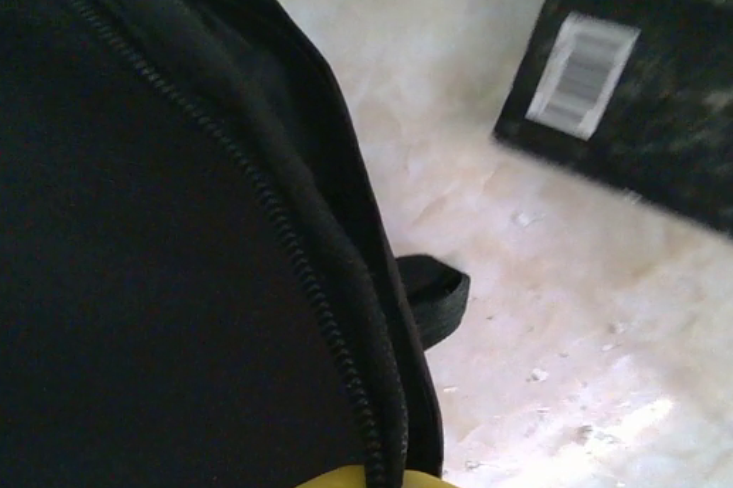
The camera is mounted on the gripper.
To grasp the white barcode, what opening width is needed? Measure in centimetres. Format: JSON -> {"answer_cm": 2.8}
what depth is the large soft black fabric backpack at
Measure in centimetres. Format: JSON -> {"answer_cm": 20.0}
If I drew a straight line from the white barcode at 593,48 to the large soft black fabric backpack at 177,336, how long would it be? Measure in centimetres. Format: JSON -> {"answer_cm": 18.8}
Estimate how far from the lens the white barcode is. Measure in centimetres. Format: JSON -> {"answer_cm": 20.9}
